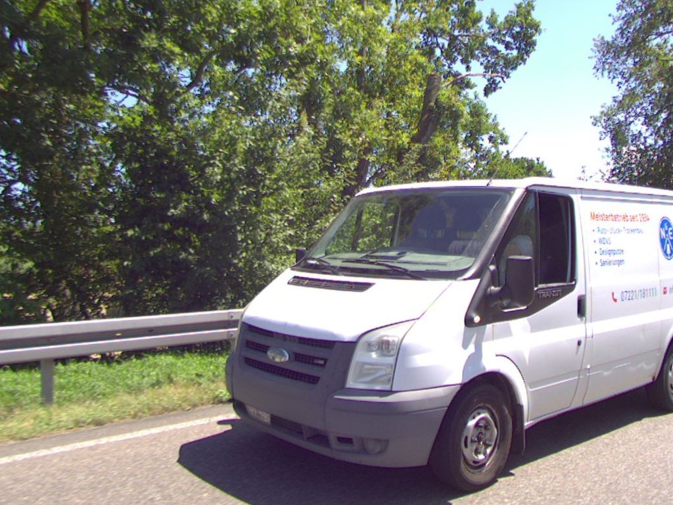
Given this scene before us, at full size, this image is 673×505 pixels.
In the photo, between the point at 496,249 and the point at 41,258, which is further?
the point at 41,258

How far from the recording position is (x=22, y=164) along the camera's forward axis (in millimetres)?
10093

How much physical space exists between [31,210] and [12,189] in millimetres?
774

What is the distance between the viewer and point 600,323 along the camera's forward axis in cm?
483

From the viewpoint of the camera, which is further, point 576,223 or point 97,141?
point 97,141

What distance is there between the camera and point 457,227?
6148mm

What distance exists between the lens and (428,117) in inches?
803

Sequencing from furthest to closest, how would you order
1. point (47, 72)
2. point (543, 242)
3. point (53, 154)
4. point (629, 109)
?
point (629, 109), point (53, 154), point (47, 72), point (543, 242)

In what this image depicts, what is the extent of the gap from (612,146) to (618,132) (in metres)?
1.06

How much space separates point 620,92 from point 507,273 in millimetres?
33599

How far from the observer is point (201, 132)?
34.2 feet

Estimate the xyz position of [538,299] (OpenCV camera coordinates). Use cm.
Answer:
(131, 29, 422)

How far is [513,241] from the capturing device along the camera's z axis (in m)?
4.31

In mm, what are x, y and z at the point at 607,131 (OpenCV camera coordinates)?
(14225, -6133, 34144)

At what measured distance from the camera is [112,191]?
31.6 ft

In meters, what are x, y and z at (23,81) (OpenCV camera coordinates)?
(-4.14, -2.17, 8.57)

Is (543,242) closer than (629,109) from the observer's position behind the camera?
Yes

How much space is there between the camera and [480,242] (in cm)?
488

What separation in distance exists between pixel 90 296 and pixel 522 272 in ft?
26.2

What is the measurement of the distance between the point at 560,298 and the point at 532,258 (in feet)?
2.37

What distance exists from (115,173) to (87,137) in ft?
2.47

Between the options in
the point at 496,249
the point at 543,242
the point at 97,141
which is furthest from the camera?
the point at 97,141

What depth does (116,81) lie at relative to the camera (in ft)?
28.5
